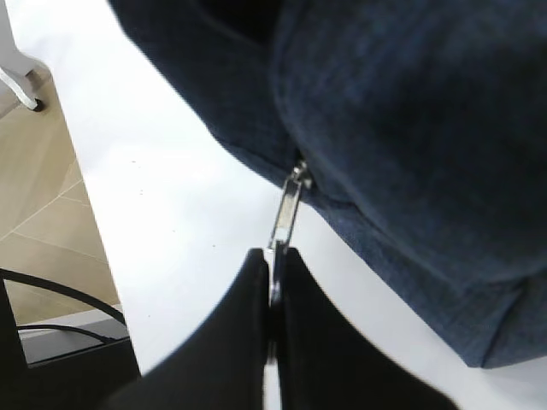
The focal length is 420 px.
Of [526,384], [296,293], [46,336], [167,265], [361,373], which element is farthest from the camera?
[46,336]

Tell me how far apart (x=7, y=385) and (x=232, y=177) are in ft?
1.148

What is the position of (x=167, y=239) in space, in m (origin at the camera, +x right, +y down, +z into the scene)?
(-0.059, 0.027, 0.229)

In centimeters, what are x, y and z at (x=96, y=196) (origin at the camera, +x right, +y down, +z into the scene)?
(-11.0, 0.4, 26.0)

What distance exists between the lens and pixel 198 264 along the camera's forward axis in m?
0.217

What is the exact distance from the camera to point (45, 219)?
131.3cm

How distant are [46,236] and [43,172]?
0.232 meters

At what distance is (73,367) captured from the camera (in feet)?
1.528

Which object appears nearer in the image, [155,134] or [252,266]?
[252,266]

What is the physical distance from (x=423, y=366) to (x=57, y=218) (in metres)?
1.337

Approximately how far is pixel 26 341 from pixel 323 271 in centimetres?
52.8

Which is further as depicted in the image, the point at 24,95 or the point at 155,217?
the point at 24,95

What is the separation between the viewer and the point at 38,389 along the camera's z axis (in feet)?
1.393

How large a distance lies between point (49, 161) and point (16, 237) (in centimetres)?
26.1

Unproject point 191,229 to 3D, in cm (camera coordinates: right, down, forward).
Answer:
(-4.5, 2.1, 22.6)

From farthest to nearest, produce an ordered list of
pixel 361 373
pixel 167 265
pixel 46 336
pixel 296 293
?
pixel 46 336 → pixel 167 265 → pixel 296 293 → pixel 361 373

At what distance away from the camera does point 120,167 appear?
26.0 cm

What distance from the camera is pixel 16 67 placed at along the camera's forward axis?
4.908 feet

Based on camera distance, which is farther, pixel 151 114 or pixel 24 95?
pixel 24 95

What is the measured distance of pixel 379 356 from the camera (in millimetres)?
70

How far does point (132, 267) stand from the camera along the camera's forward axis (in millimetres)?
232

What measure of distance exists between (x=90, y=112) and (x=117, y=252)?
109 mm

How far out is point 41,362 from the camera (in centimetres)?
45.7
